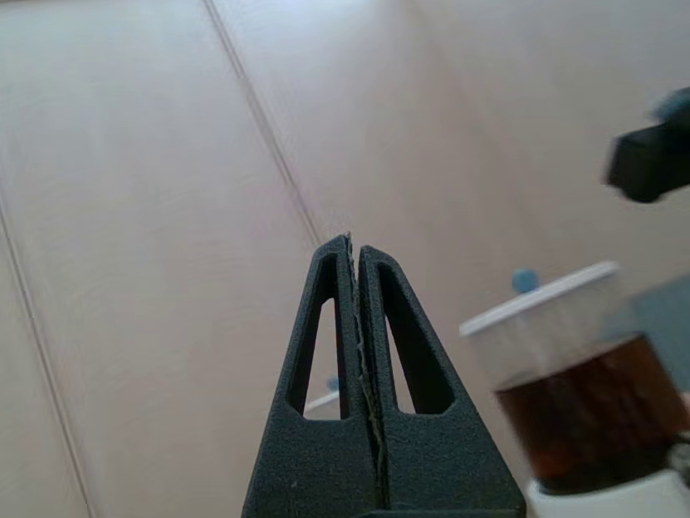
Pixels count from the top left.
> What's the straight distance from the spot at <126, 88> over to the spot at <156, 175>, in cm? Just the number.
21.8
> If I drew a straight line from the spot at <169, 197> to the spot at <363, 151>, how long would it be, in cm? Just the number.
46.6
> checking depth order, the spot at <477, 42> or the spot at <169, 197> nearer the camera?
spot at <169, 197>
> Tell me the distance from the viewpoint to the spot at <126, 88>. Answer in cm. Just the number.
114.1
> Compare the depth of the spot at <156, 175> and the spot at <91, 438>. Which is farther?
spot at <156, 175>
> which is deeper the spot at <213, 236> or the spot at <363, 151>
spot at <363, 151>
